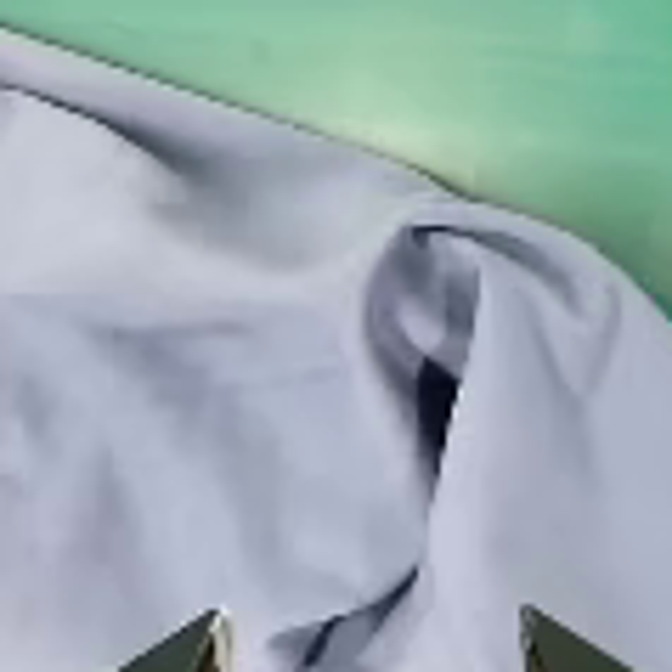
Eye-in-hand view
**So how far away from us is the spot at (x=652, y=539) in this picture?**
33.9 cm.

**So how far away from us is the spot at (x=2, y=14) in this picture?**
44.0 cm.

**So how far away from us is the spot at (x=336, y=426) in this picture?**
38.1 cm.

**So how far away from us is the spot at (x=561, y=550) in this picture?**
33.9 cm.

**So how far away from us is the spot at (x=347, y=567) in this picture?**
37.8 cm.

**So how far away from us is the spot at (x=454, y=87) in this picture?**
39.0 cm.

